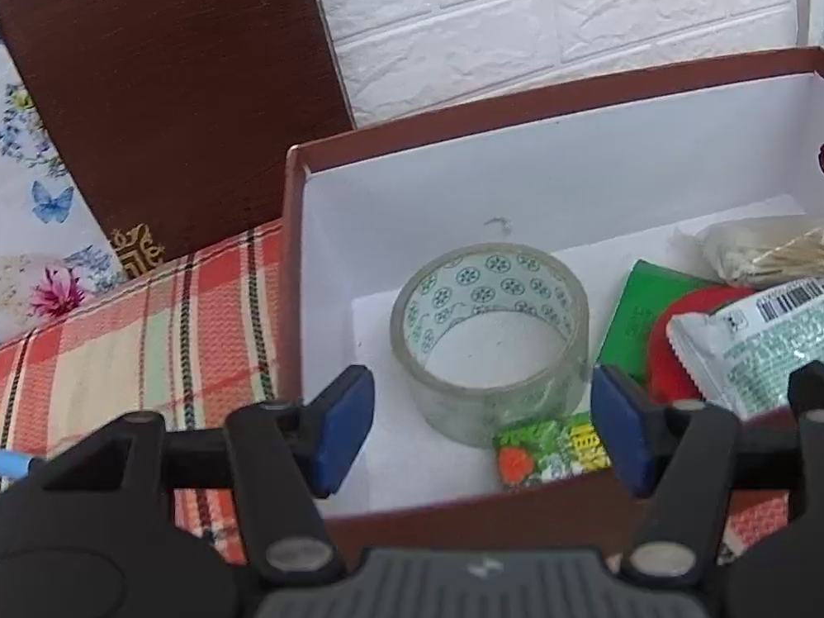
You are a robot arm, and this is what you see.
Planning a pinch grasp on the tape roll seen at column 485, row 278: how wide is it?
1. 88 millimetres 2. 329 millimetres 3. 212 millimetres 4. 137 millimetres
1
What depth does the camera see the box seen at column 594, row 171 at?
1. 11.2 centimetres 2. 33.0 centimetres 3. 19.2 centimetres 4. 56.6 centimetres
2
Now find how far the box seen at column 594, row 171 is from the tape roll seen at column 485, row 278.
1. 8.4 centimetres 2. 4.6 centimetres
1
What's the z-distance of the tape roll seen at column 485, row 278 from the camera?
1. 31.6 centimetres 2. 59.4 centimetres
1
